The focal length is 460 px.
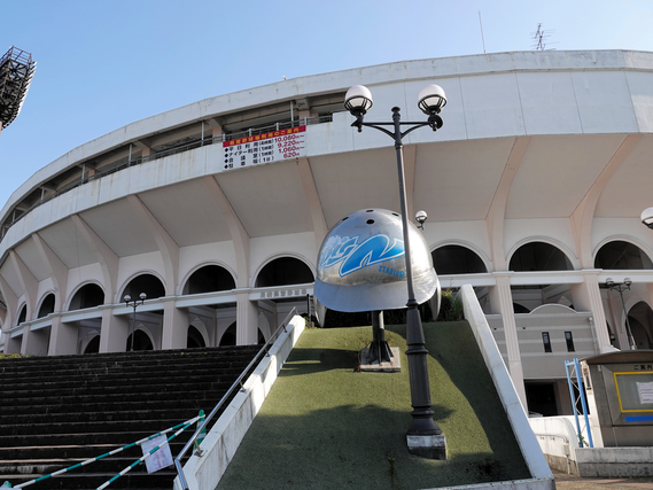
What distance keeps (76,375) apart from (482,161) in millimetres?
17152

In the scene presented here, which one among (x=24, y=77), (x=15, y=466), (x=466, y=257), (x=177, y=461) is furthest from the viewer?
(x=24, y=77)

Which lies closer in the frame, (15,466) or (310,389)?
(15,466)

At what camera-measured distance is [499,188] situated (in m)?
20.9

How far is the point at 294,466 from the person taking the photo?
22.0 feet

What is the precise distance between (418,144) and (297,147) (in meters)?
5.18

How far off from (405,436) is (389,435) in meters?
0.28

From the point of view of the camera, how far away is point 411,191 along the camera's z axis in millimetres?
21119

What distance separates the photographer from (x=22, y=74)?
35620mm

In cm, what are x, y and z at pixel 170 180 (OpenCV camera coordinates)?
(-748, -308, 2188)

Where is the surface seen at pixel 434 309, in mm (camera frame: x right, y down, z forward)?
(2512, 1498, 10783)

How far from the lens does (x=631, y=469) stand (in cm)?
864

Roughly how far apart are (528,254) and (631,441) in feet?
63.6

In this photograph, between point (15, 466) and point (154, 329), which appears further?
point (154, 329)

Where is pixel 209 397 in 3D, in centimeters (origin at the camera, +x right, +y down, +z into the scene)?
(-228, 297, 892)

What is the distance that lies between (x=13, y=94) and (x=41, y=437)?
37.1 m

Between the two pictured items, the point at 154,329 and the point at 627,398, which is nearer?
the point at 627,398

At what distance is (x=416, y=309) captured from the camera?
7.66 m

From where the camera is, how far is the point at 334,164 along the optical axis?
2047 centimetres

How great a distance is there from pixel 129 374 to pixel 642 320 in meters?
32.6

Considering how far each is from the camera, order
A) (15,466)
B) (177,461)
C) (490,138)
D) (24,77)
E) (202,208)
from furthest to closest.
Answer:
1. (24,77)
2. (202,208)
3. (490,138)
4. (15,466)
5. (177,461)

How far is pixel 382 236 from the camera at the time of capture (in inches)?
371

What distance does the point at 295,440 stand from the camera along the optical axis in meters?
7.37
